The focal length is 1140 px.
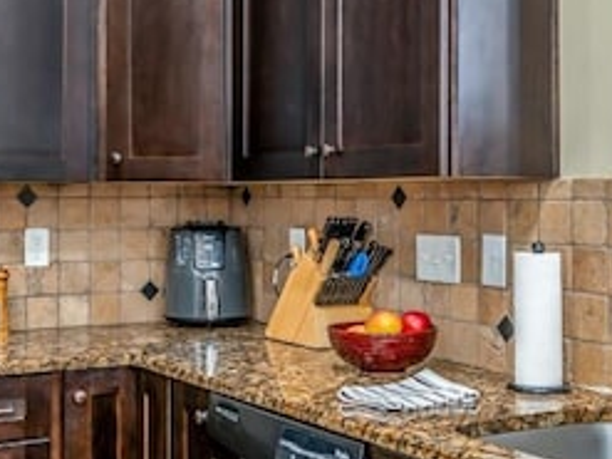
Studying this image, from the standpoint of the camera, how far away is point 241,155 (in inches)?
121

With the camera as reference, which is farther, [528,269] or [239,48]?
[239,48]

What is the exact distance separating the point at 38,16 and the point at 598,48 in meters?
1.47

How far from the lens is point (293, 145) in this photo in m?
2.84

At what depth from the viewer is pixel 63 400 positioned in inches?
111

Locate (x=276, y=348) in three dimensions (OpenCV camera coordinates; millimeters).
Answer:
(-79, 310, 3004)

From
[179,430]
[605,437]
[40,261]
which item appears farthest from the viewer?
[40,261]

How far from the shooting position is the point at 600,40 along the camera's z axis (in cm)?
240

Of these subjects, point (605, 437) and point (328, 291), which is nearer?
point (605, 437)

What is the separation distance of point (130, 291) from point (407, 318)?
3.96ft

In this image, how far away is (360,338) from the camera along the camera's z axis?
99.7 inches

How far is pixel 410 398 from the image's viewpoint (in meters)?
2.25

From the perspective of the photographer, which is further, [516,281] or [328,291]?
[328,291]

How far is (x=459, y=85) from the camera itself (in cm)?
234

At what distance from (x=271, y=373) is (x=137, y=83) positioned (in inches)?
37.4

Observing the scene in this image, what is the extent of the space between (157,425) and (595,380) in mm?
1064

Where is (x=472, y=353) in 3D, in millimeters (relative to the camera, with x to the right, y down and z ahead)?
(390, 292, 2739)

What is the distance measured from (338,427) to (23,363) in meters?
0.98

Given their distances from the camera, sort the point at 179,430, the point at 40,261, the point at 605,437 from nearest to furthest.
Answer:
the point at 605,437 < the point at 179,430 < the point at 40,261

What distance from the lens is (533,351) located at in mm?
2378

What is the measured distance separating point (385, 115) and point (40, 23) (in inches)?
41.8

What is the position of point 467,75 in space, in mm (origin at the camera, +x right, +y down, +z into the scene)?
(327, -314, 2349)

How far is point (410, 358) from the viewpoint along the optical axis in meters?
2.56
